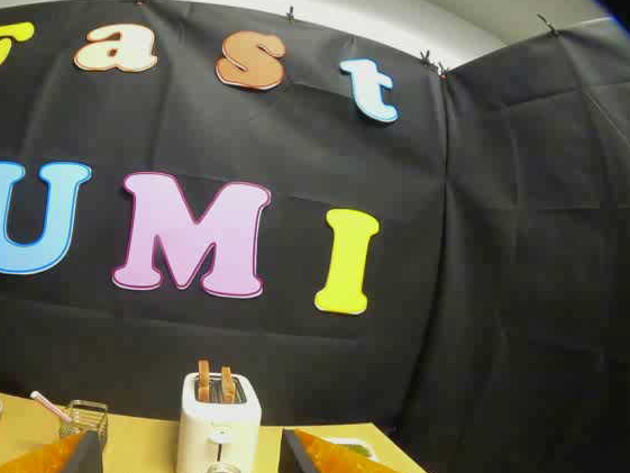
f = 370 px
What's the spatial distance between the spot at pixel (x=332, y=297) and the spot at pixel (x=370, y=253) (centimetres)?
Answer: About 16.9cm.
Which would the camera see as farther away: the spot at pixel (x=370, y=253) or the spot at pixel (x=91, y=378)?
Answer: The spot at pixel (x=370, y=253).
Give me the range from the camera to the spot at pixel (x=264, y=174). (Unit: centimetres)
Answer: About 89.4cm.
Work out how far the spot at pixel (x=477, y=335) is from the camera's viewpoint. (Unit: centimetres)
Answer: About 92.6cm.
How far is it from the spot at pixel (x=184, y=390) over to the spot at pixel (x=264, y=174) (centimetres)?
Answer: About 60.1cm.
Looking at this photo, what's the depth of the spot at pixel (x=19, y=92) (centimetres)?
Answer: About 69.5cm.
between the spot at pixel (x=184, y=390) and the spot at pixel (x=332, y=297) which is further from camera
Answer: The spot at pixel (x=332, y=297).
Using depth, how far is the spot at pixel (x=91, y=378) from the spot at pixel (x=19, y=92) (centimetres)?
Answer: About 90.6cm.
